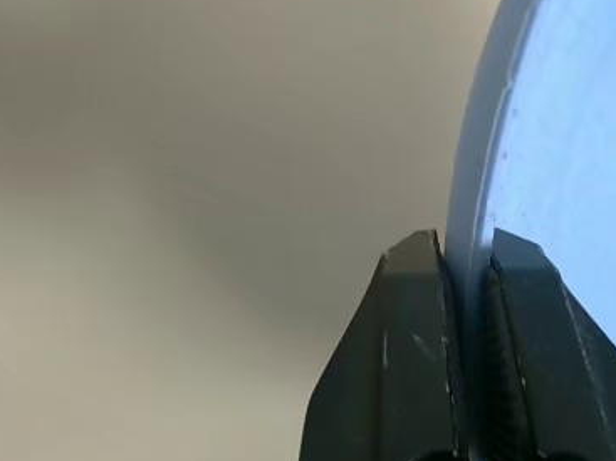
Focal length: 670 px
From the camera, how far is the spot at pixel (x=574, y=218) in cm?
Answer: 11.5 centimetres.
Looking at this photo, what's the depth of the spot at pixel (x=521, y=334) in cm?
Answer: 6.9 centimetres.
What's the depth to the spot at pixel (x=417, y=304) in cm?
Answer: 7.4 centimetres.
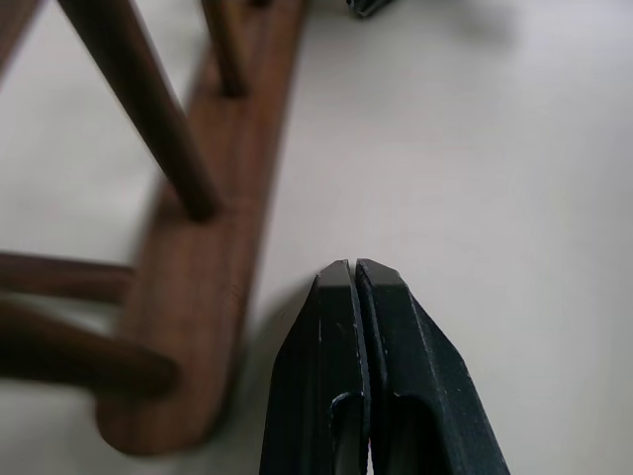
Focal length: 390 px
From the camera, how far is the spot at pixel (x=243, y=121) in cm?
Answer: 11.9 centimetres.
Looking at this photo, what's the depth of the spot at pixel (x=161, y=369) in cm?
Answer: 7.6 centimetres.
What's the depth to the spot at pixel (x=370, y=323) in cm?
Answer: 6.9 centimetres.
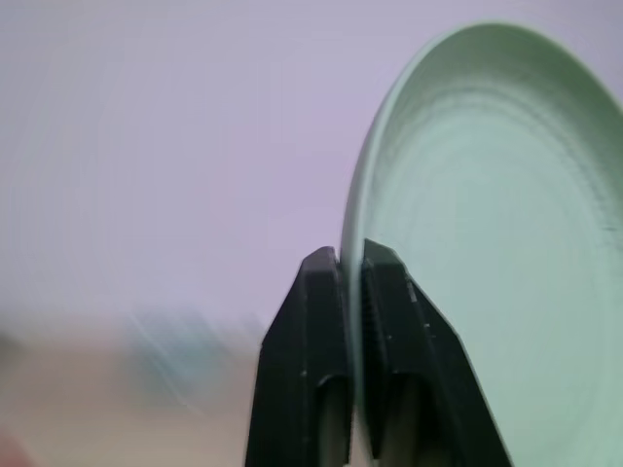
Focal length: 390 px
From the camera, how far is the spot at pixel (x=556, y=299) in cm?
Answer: 15.1 centimetres.
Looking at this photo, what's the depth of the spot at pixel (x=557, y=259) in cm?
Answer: 15.6 centimetres.
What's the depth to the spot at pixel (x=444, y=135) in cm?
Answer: 13.6 centimetres.
